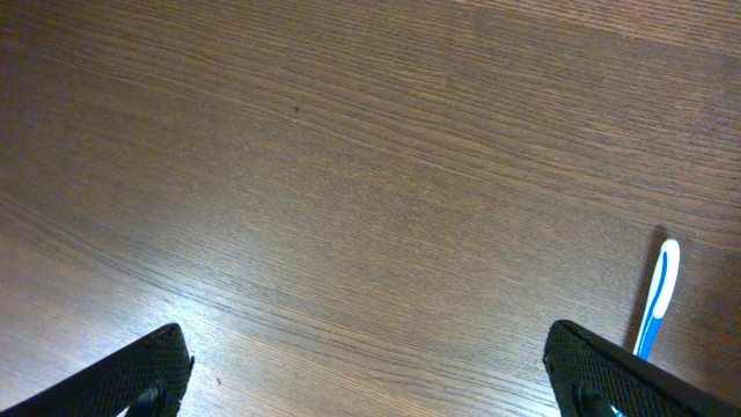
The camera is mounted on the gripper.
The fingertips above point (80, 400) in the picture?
Yes.

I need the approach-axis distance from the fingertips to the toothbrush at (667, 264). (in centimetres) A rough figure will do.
Around 12 cm to go.

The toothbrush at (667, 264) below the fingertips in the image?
No.

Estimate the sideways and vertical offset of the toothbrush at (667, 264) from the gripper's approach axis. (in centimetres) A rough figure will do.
Move the gripper 18 cm right and 6 cm down.

